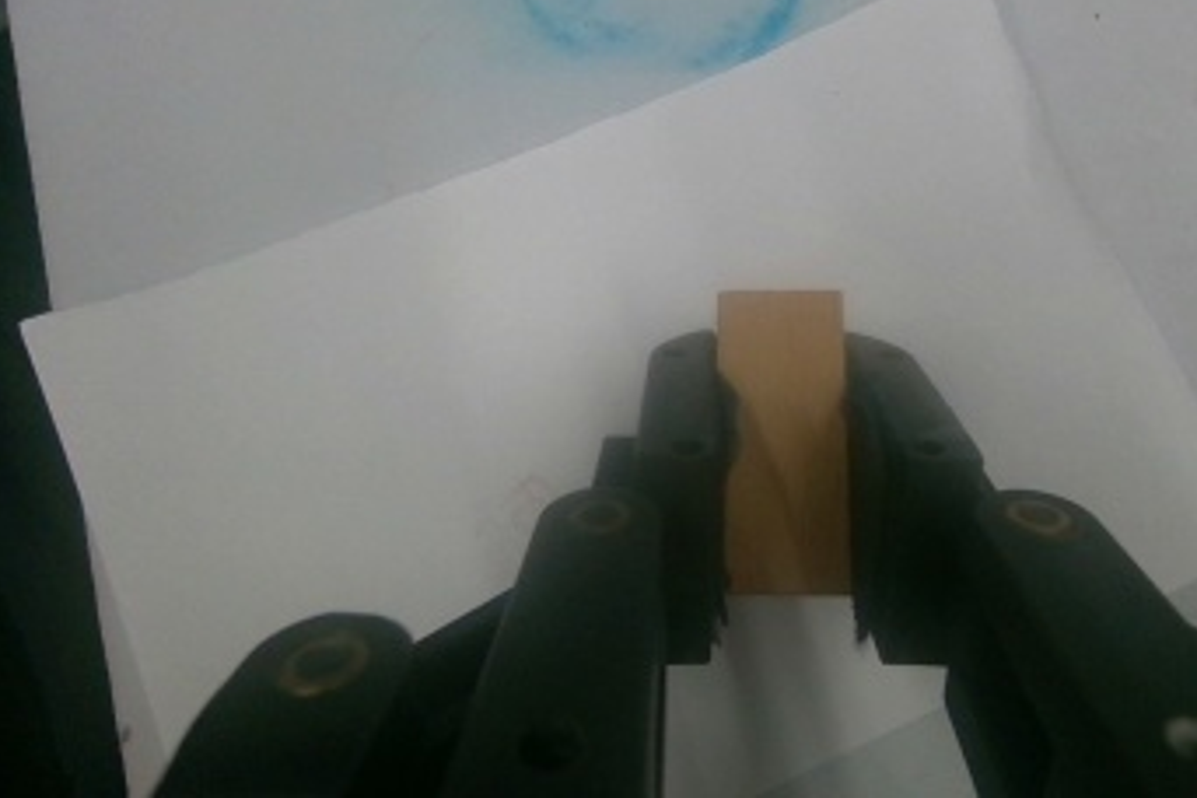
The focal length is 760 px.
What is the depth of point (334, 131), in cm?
12.0
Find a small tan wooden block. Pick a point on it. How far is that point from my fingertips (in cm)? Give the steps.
Where the fingertips would meet: at (772, 422), depth ≈ 11.2 cm
Small tan wooden block: at (782, 369), depth ≈ 9.0 cm
Ahead = object depth - fingertip depth = 9.0 - 11.2 = -2.2 cm
Right of the fingertips ≈ -0.1 cm
Down from the fingertips ≈ -0.8 cm
Straight-line distance = √(ahead² + right² + down²) = √((-2.2)² + (-0.1)² + (-0.8)²) = 2.3 cm
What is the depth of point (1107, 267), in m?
0.115
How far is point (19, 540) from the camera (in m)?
0.110
